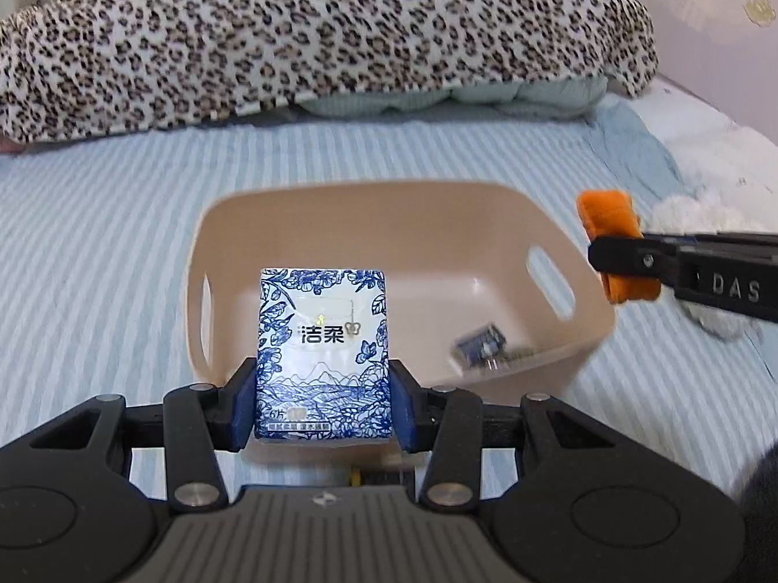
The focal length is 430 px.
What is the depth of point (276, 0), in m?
0.586
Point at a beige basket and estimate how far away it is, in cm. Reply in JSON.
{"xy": [450, 247], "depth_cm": 42.0}
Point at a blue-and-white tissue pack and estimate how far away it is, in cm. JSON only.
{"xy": [322, 351], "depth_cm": 14.1}
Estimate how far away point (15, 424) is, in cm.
28.7
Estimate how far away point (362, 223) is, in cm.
39.0
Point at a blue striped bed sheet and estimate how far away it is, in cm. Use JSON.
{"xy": [46, 298], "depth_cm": 39.7}
